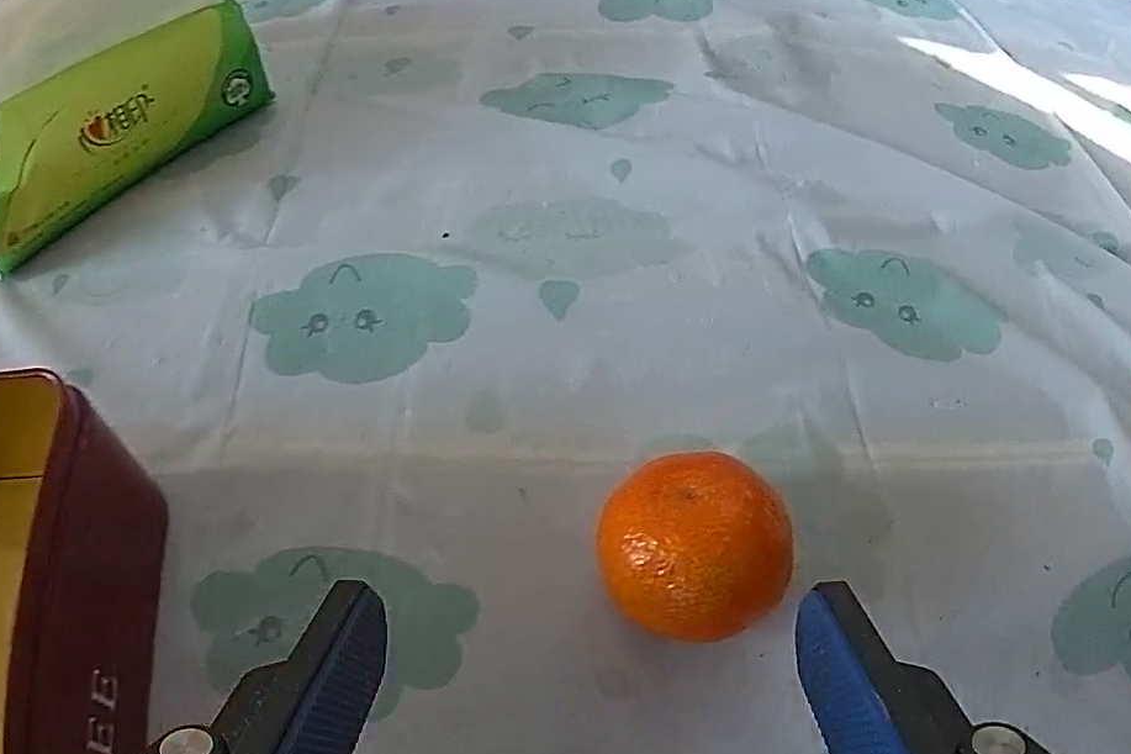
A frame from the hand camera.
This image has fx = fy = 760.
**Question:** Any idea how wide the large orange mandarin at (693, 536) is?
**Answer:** 3.9 centimetres

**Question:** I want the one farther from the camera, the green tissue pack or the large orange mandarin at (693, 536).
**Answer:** the green tissue pack

